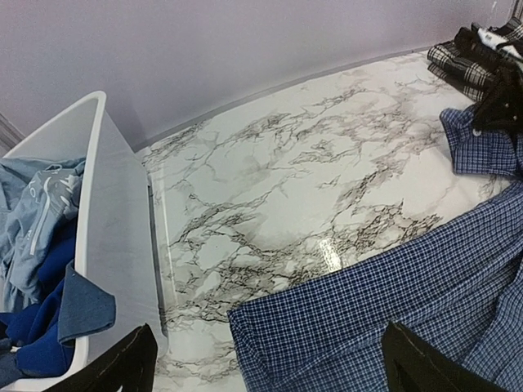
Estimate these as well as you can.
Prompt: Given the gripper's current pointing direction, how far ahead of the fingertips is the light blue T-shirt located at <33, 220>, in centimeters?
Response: Approx. 15.2 cm.

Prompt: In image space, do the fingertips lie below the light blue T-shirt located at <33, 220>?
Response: Yes.

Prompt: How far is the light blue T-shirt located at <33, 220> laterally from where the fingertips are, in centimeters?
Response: Left 28.0 cm.

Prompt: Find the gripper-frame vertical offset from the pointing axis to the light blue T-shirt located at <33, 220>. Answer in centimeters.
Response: Down 3.7 cm.

